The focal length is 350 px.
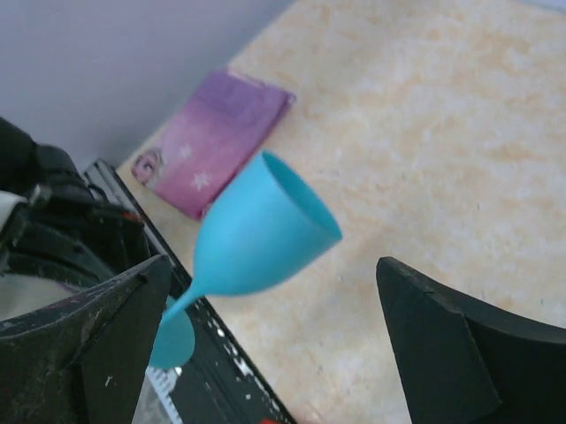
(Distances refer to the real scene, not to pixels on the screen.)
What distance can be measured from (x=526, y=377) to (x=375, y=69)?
626mm

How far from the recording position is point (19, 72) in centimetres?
58.7

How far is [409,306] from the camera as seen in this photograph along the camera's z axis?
11.6 cm

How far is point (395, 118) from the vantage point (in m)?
0.551

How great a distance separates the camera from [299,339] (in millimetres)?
461

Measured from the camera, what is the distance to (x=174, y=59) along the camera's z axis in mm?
739

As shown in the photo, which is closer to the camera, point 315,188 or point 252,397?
point 252,397

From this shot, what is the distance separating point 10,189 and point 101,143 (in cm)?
47.8

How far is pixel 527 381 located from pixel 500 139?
512 millimetres

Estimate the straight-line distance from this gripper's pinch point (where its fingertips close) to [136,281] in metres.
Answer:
0.056

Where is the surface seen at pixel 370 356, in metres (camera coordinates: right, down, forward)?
(0.107, 0.174, 0.424)

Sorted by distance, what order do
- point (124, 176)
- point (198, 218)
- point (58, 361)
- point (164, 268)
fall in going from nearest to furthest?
1. point (58, 361)
2. point (164, 268)
3. point (198, 218)
4. point (124, 176)

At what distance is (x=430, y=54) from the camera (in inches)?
22.87

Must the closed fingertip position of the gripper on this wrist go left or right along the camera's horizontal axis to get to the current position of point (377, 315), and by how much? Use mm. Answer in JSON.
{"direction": "right", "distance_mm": 124}

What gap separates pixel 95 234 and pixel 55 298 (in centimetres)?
45.7

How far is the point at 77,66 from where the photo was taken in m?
0.634

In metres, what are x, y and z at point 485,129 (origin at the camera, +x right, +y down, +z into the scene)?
(0.292, -0.123, 0.494)

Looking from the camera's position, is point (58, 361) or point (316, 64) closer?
point (58, 361)

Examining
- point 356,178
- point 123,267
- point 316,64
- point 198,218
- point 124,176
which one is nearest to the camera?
point 123,267

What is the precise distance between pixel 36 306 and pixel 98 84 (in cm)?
43.4

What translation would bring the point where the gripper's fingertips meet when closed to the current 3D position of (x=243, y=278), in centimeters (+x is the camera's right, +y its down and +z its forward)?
(-2.2, 2.2, 7.8)

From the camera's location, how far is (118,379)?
0.102 meters

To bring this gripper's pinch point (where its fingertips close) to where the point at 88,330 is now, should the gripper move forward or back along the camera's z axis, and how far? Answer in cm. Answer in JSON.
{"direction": "back", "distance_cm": 6.3}

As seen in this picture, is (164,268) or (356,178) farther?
(356,178)

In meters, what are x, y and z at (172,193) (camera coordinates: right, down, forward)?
(-0.198, -0.039, 0.622)

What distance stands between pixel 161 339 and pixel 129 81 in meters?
0.615

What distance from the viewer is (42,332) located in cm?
7.1
